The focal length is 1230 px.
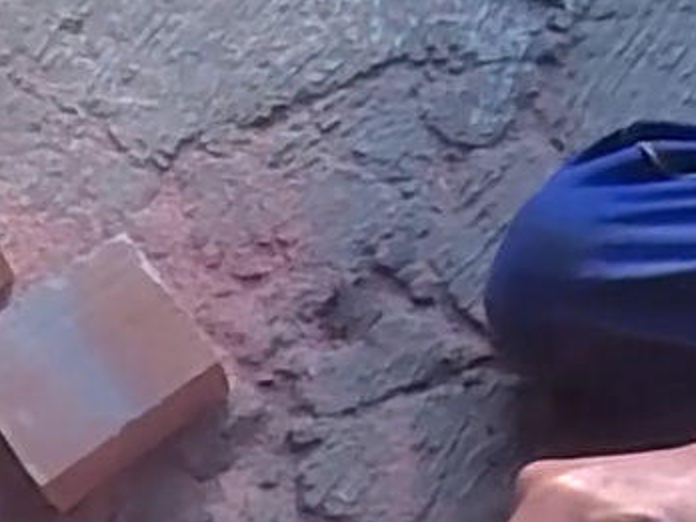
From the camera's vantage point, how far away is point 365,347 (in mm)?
721

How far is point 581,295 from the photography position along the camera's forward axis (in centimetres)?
60.1

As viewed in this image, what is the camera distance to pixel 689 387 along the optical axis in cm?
57.5

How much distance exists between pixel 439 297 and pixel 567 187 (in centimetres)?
11.1

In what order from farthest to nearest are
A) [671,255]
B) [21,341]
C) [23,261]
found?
[23,261]
[21,341]
[671,255]

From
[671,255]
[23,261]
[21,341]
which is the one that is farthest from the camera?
[23,261]

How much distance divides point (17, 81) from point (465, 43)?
0.288 m

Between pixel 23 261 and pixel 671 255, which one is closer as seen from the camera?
pixel 671 255

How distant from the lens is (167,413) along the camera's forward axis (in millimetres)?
656

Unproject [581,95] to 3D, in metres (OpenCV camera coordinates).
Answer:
(0.146, -0.104, 0.789)

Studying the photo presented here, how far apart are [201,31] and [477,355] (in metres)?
0.280

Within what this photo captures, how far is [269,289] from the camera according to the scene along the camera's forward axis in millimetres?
734

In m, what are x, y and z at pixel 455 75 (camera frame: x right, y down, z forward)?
(0.068, -0.118, 0.797)

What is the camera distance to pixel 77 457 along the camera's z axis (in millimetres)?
633

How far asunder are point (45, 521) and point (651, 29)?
0.487 m

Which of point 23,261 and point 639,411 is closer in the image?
point 639,411

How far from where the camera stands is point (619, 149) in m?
0.658

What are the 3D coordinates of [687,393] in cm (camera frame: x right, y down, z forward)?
(15.8, 6.2, 57.7)

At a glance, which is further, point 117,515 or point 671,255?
point 117,515

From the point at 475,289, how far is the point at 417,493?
128 mm

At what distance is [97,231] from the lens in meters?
0.747

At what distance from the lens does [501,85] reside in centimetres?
79.3

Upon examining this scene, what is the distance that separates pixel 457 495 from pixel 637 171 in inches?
7.94
